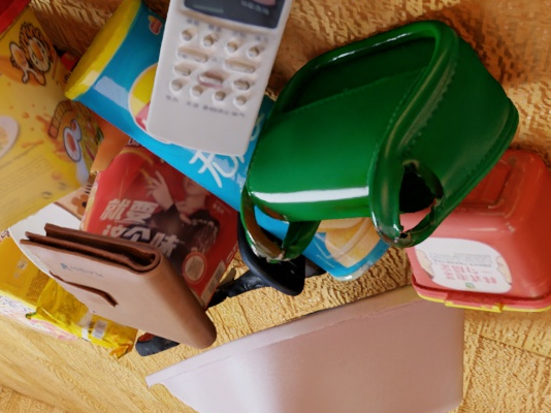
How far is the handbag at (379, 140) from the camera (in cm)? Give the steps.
Edge pixels: (258, 135), (515, 135)
Actual size ≈ 13.1 cm
Apparent size = 515 − 258 = 257 px
Focal length ≈ 950 px
Depth = focal length × actual size ÷ apparent size = 950 × 13.1 ÷ 257 = 48.4 cm
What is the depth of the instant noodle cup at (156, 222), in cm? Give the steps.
Edge pixels: (96, 176), (232, 263)
Actual size ≈ 12.1 cm
Apparent size = √((232 − 96)² + (263 − 176)²) = 161 px
Depth = focal length × actual size ÷ apparent size = 950 × 12.1 ÷ 161 = 71.4 cm
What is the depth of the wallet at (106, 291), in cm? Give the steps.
Edge pixels: (20, 246), (205, 309)
Actual size ≈ 13.5 cm
Apparent size = √((205 − 20)² + (309 − 246)²) = 195 px
Depth = focal length × actual size ÷ apparent size = 950 × 13.5 ÷ 195 = 65.8 cm
